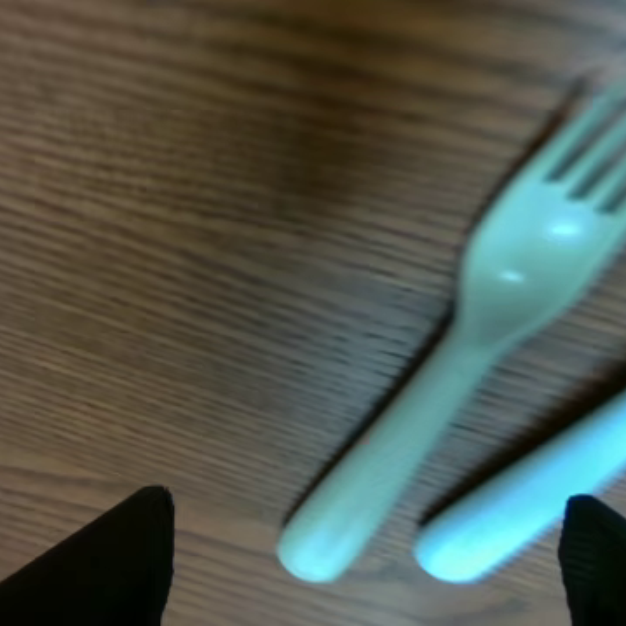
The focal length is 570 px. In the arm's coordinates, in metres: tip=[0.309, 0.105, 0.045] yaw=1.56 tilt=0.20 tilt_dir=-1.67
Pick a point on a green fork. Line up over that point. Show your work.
Green fork: pixel (572, 204)
Going straight down, the gripper lands at: (410, 364)
Error right in the picture ≈ 0.032 m
Error up in the picture ≈ 0.043 m
Picture right, in the arm's axes = (cos(yaw), sin(yaw)) = (cos(1.56), sin(1.56)) = (0.011, 1.000)
Picture up, in the arm's axes = (-sin(yaw), cos(yaw)) = (-1.000, 0.011)
Move = error right × picture right + error up × picture up = 0.032 × (0.011, 1.000) + 0.043 × (-1.000, 0.011) = (-0.043, 0.032) m
Goal = tip + move = (0.309, 0.105) + (-0.043, 0.032) = (0.266, 0.137) m
Distance to move = √((-0.043)² + 0.032²) = 0.054 m
Lined up before moving (within 0.02 m)? 0.054 ≥ 0.02, so no
